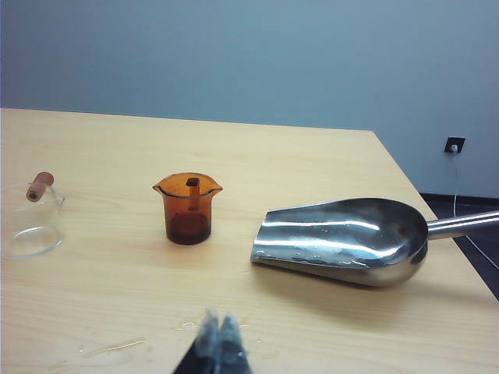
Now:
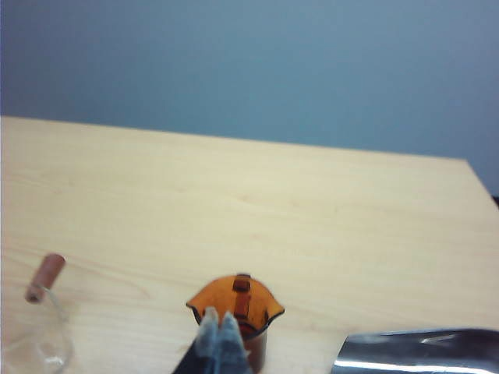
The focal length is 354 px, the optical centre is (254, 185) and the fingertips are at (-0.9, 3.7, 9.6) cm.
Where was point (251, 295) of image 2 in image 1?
[200, 186]
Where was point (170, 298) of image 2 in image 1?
[138, 208]
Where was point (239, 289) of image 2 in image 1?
[191, 183]
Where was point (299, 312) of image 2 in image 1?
[236, 211]
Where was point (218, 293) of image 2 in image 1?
[176, 186]
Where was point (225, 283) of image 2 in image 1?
[181, 179]
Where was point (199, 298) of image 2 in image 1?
[162, 183]
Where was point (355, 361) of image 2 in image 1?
[274, 222]
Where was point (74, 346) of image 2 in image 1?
[65, 232]
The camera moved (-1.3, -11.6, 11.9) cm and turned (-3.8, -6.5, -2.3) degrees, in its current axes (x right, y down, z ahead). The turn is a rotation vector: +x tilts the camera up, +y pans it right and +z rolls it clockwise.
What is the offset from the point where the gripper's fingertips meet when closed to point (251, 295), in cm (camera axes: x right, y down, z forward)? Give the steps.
Same point in image 1: (200, 186)
Lens distortion: small
With the camera's turn undone = (200, 186) rotated by (3.8, 6.5, 2.3) degrees = (241, 161)
Disparity in y = 161 − 295 = -134 px
Pixels from centre = 161 − 185 = -24 px
Depth = (focal length × move down − pixels from centre × move ahead) / disparity = (354 × (-11.6) − (-24) × 11.9) / (-134) = (-4106.4 − (-285.6)) / (-134) = -3820.8 / (-134) = 28.5 cm
Right of the camera = (x − centre x) × depth / focal length = (251 − 254) × 28.5 / 354 = -0.2 cm
Down from the camera = (y − centre y) × depth / focal length = (295 − 185) × 28.5 / 354 = 8.9 cm
Offset = (right, down, depth) − fingertips = (-0.2, 8.9, 28.5) − (-0.9, 3.7, 9.6) = (0.7, 5.2, 18.9) cm
Between the fingers? no
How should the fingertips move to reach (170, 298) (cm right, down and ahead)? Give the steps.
Same point in image 1: (138, 208)
Lens distortion: small
With the camera's turn undone = (138, 208) rotated by (3.8, 6.5, 2.3) degrees = (181, 180)
Disparity in y = 180 − 298 = -118 px
Pixels from centre = 180 − 185 = -5 px
Depth = (focal length × move down − pixels from centre × move ahead) / disparity = (354 × (-11.6) − (-5) × 11.9) / (-118) = (-4106.4 − (-59.5)) / (-118) = -4046.9 / (-118) = 34.3 cm
Right of the camera = (x − centre x) × depth / focal length = (170 − 254) × 34.3 / 354 = -8.1 cm
Down from the camera = (y − centre y) × depth / focal length = (298 − 185) × 34.3 / 354 = 10.9 cm
Offset = (right, down, depth) − fingertips = (-8.1, 10.9, 34.3) − (-0.9, 3.7, 9.6) = (-7.2, 7.2, 24.7) cm
Between the fingers? no
